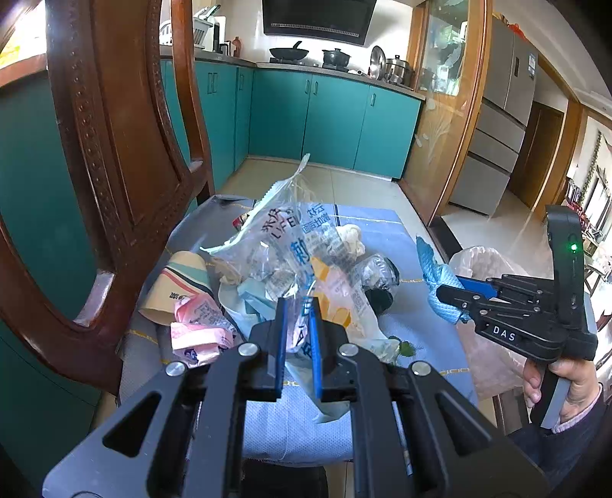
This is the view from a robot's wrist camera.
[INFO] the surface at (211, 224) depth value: 393 mm
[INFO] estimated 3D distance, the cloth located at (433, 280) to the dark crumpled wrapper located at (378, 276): 67 mm
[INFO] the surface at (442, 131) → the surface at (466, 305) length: 1515 mm
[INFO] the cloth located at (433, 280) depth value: 216 mm
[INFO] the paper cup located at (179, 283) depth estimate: 244 mm
